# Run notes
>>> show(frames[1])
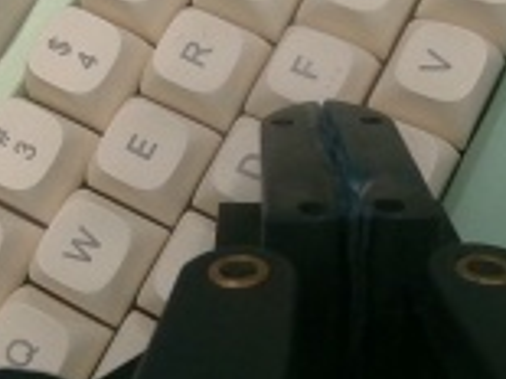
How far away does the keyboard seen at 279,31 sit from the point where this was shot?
~4.9 inches

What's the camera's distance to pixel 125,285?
~4.5 inches

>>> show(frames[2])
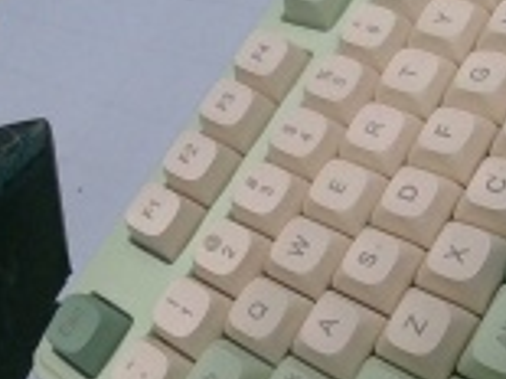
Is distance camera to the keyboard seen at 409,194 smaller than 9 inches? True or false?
true

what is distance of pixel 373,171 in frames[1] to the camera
~3.4 inches

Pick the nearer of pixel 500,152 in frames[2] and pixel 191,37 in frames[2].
pixel 500,152 in frames[2]

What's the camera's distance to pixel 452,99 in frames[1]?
~4.4 inches

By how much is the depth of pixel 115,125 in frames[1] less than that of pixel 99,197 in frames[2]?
6.2 inches

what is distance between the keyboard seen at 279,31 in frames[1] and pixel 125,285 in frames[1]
~2.0 inches

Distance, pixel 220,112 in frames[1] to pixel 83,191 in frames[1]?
~1.0 inches

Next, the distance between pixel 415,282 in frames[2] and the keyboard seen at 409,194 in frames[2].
~0.9 inches

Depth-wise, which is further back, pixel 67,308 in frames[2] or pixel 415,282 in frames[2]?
pixel 67,308 in frames[2]

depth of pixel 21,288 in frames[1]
~4.6 inches

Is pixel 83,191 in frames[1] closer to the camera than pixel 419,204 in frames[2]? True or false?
true

